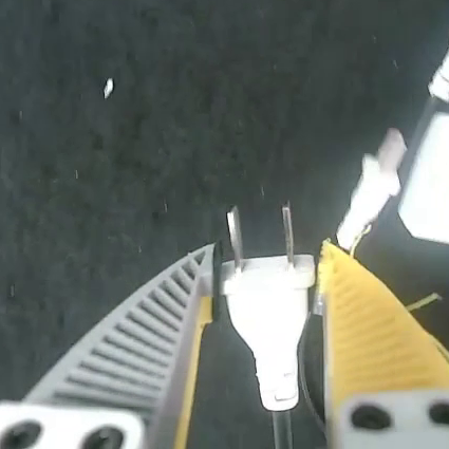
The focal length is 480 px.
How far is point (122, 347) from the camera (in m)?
0.09
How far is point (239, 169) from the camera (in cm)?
20.1
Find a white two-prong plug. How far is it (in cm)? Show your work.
Location: (264, 290)
Opposite edges: (228, 308), (307, 308)
Size in pixels = 307 − 228 = 79 px
Actual size ≈ 2.1 cm
Distance from the camera = focal length × actual size / size in pixels = 480 × 2.1 / 79 = 12.8 cm
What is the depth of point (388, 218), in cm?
20.7
